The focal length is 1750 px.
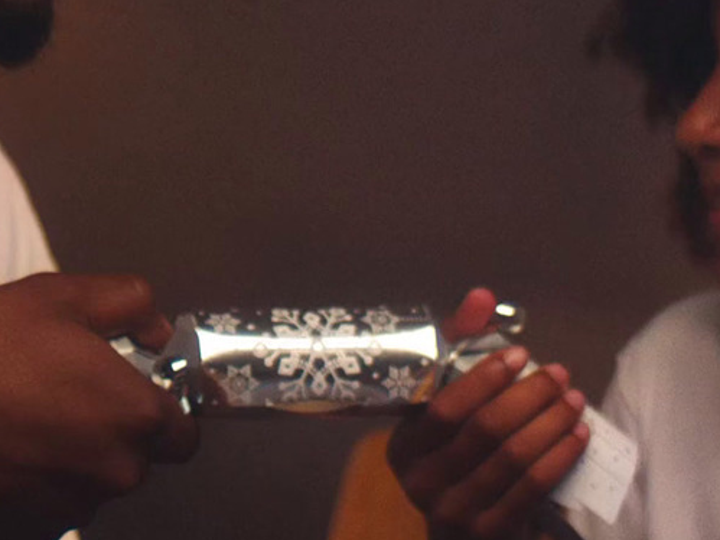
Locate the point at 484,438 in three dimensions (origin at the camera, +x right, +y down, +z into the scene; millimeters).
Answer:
(68, 92, 969)

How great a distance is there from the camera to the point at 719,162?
1.20 m

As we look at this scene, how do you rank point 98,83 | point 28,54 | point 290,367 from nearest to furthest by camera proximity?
point 290,367
point 28,54
point 98,83

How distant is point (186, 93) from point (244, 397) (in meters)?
0.45

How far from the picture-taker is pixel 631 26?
136cm

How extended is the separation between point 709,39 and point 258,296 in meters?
0.39

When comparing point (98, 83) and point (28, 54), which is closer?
point (28, 54)

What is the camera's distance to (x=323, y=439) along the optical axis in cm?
134

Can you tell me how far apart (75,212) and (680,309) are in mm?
459

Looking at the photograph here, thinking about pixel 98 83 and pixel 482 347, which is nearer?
pixel 482 347

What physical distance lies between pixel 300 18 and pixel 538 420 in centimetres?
47

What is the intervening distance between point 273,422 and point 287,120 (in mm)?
237

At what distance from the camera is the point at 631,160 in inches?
54.9

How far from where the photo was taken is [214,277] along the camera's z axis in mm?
1315

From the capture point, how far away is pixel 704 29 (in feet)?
4.36

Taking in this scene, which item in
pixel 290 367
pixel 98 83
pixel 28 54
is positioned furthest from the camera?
pixel 98 83

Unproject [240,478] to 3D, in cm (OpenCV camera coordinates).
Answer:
(-9, 16, 132)

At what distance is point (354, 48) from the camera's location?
1.33m

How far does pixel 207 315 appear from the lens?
0.91 metres

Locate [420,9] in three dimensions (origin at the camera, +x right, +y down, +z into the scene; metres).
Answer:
(0.05, -0.20, 1.34)

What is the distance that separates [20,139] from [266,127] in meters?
0.18

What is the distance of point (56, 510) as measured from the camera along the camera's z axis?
865mm
